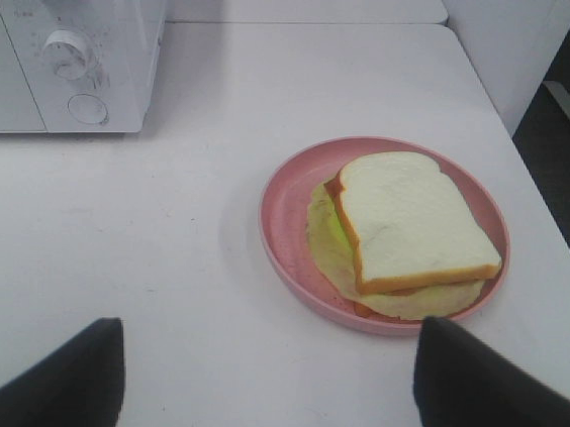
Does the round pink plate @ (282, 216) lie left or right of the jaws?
right
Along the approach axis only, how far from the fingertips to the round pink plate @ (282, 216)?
32.7 cm
